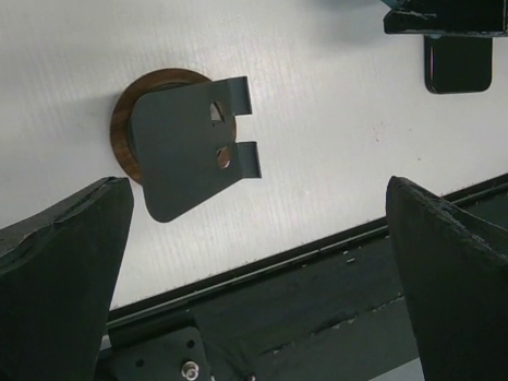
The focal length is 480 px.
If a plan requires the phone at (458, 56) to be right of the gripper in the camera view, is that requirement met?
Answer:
Yes.
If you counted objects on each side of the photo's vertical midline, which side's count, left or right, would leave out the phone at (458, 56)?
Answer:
Left.
